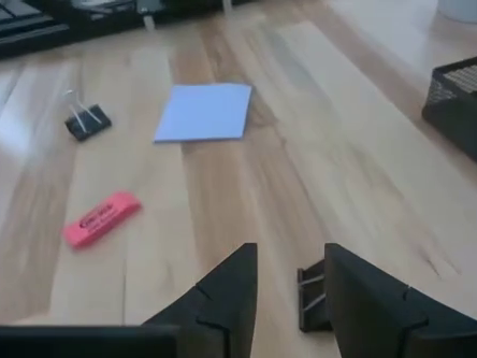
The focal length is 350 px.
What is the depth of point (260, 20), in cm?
43.6
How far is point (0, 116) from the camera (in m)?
0.354
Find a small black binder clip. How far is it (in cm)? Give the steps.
Location: (88, 122)
Endpoints: (66, 126), (92, 105)
Span in pixels = sqrt((92 - 66)^2 + (126 - 105)^2) = 33 px
Real span ≈ 2.9 cm
Depth = focal length * real span / span in pixels = 350 * 2.9 / 33 = 30.8 cm
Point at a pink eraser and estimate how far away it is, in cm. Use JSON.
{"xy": [83, 231], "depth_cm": 22.2}
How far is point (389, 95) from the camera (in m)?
0.292
